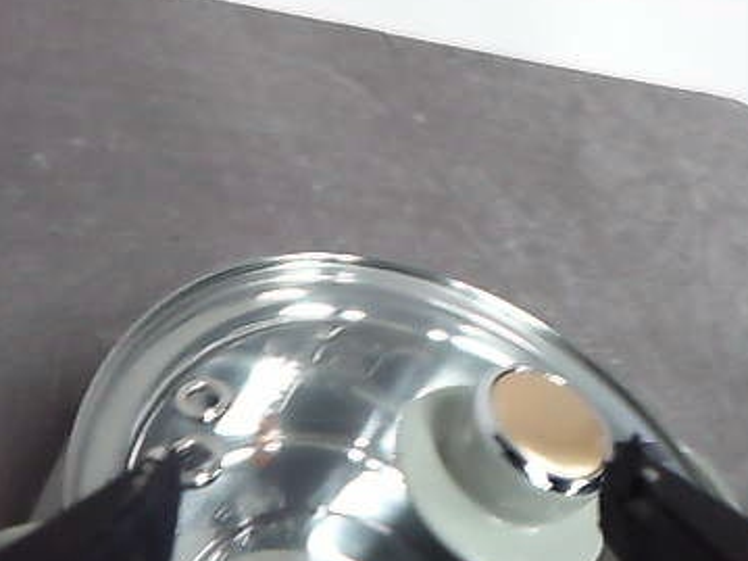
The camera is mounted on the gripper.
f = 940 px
<question>With only leftward moves allowed in the camera's view, which of the knob at (542, 447) or the lid at (317, 474) should be moved to close the gap between them?</question>
<answer>The knob</answer>
<question>Suppose a fan blew on the knob at (542, 447) from the side that faces the centre of the picture. Which way would it get pushed, left or right?</question>
<answer>Right</answer>
